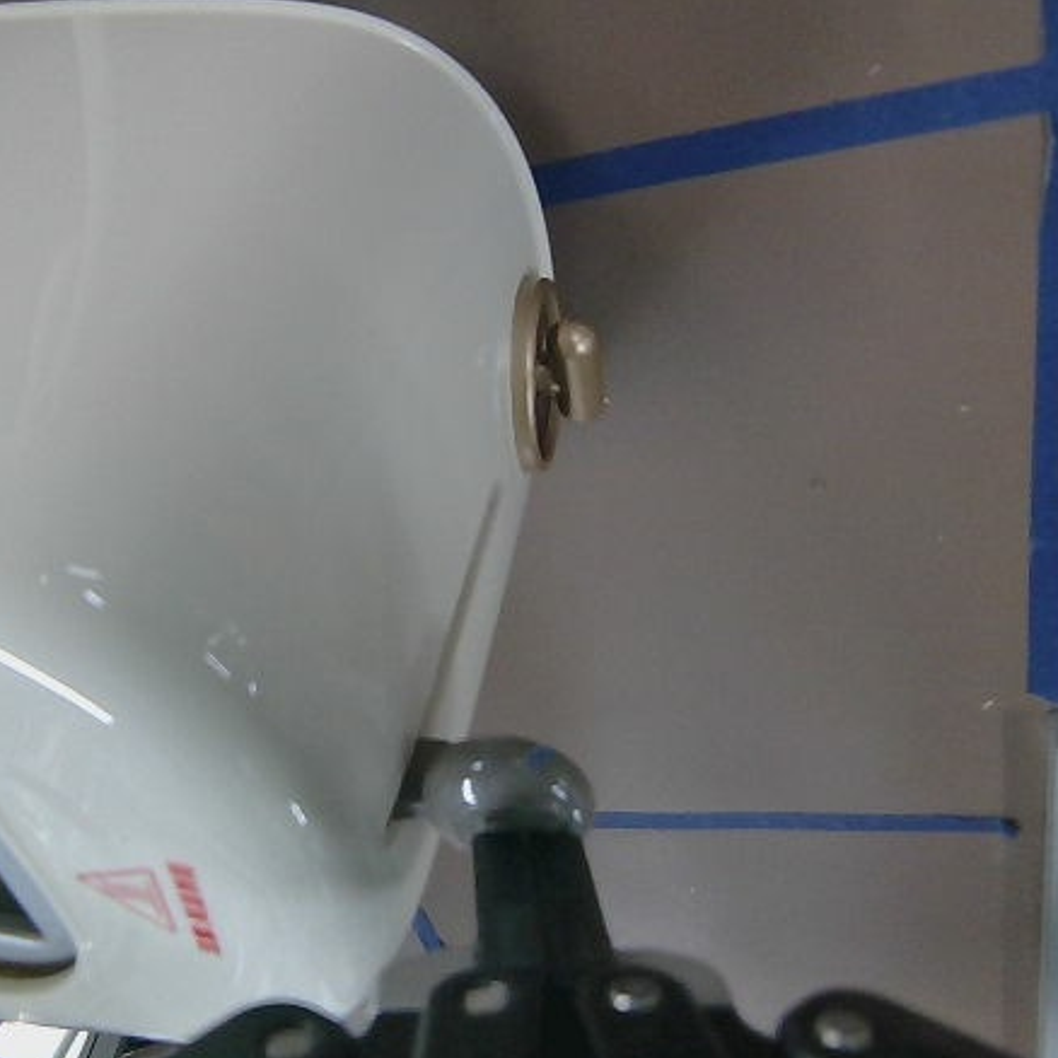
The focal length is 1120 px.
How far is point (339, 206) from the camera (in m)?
0.173
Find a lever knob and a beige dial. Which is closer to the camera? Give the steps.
Lever knob: at (503, 791), depth ≈ 15.2 cm
Beige dial: at (547, 378), depth ≈ 21.6 cm
Comparison: 15.2 < 21.6
Answer: lever knob
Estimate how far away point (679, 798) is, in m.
0.387
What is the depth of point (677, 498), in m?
0.295
